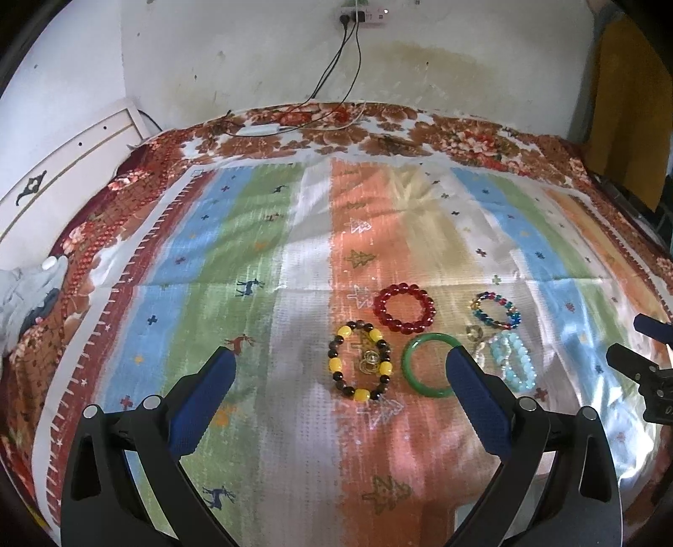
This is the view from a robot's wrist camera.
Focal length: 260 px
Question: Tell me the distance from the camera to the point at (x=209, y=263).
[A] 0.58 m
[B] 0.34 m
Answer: B

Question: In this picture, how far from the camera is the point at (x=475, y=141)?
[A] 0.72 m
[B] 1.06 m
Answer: A

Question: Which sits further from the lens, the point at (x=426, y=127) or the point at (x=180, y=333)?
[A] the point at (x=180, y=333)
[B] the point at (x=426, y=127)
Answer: B

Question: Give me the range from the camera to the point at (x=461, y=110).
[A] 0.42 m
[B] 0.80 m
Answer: B

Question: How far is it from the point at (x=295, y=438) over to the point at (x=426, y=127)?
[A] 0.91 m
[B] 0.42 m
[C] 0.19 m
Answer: A

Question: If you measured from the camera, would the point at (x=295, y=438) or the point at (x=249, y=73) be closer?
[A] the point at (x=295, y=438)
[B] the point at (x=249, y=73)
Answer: A

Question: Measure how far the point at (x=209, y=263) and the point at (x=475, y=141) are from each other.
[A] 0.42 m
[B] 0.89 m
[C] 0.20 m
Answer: B

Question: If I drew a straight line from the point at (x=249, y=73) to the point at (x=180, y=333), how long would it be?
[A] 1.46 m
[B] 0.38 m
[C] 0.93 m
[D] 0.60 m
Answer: C

